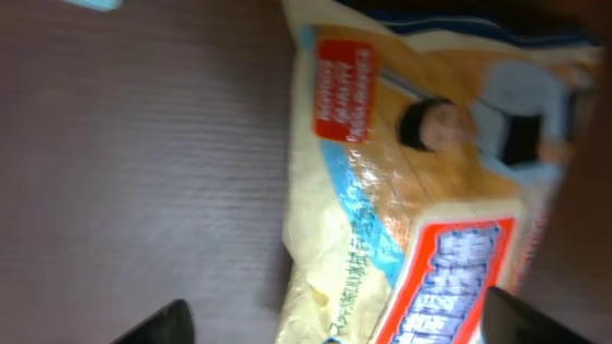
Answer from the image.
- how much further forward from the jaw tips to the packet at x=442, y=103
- Roughly 1.7 in.
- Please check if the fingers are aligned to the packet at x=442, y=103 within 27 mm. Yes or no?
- No.
